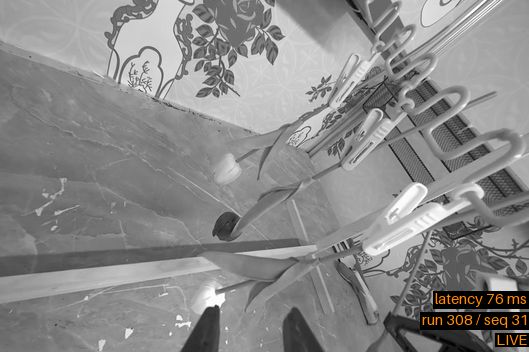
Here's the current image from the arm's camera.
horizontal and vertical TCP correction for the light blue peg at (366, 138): 11 cm right, 4 cm up.
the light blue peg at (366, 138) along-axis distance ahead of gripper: 14 cm.
